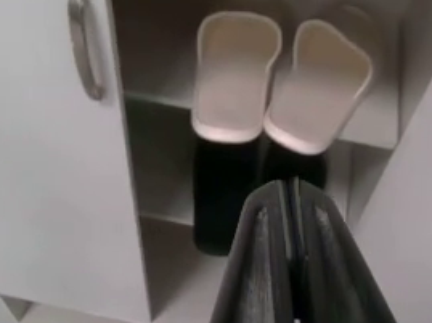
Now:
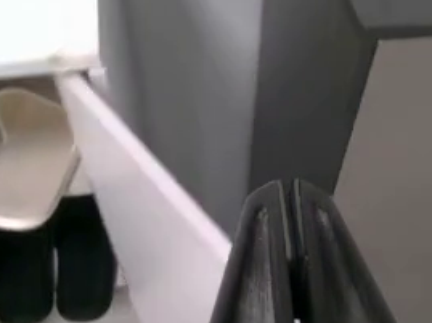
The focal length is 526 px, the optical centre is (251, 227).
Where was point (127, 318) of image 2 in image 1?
hidden
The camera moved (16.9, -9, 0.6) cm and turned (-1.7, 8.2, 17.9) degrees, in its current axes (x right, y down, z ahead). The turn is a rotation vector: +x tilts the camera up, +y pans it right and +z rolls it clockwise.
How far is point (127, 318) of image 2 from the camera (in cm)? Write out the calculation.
Same point in image 1: hidden, so can't triangulate
Depth: about 100.9 cm
